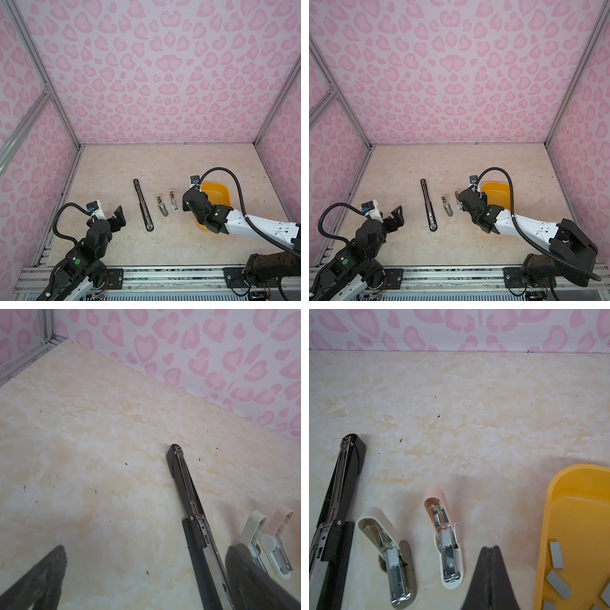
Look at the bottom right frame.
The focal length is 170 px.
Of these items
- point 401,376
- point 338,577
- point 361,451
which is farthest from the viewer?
point 401,376

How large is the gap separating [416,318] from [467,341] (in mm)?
133

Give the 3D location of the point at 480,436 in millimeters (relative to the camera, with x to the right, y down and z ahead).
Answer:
(40, -38, 302)

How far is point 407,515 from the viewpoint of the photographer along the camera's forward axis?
261mm

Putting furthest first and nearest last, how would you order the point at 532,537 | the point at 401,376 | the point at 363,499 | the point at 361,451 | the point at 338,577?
the point at 401,376 → the point at 361,451 → the point at 363,499 → the point at 338,577 → the point at 532,537

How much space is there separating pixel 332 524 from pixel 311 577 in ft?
0.176

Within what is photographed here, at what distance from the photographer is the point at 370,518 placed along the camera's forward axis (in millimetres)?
196

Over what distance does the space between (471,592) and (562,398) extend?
0.356m

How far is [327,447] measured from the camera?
14.17 inches

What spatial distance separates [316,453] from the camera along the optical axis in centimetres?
35.7

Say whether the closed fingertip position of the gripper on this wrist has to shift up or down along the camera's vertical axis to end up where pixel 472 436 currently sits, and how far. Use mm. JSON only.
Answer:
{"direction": "up", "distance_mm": 88}

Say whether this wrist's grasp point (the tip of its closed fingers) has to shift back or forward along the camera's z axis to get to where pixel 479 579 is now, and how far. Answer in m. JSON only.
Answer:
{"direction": "back", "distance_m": 0.024}

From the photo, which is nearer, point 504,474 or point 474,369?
point 504,474

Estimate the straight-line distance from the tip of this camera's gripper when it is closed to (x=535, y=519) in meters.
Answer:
0.153

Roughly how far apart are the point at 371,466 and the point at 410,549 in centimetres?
15.5

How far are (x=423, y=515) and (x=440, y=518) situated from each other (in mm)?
60

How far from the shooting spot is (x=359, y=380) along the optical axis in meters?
0.454

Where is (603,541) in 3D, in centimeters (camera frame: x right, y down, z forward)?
(17.9, 9.6, 18.1)

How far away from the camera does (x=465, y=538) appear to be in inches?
8.90

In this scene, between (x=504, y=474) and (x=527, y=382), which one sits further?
(x=527, y=382)

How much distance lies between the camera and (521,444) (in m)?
0.277

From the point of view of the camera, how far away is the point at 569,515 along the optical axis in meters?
0.204

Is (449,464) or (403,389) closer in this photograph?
(449,464)

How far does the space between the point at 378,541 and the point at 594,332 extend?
1.881ft

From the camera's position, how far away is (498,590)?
62 mm

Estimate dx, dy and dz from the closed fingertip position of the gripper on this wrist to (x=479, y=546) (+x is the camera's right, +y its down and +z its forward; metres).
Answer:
(0.011, 0.055, 0.125)

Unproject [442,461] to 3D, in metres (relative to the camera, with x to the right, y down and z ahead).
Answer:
(-0.026, 0.004, 0.293)
